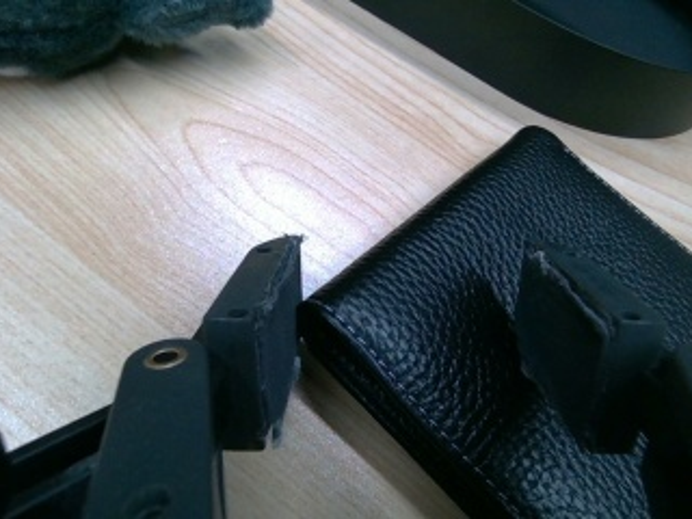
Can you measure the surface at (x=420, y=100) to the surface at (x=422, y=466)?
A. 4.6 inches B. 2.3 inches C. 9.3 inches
A
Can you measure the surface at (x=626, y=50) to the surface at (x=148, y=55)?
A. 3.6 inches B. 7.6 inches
B
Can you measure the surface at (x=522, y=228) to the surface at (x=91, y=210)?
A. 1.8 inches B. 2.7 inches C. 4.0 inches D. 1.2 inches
C
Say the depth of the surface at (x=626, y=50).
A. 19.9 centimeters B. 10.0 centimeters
A
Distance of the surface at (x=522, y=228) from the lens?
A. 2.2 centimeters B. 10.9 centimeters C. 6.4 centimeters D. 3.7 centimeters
B
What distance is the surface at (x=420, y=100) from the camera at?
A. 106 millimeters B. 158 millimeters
B
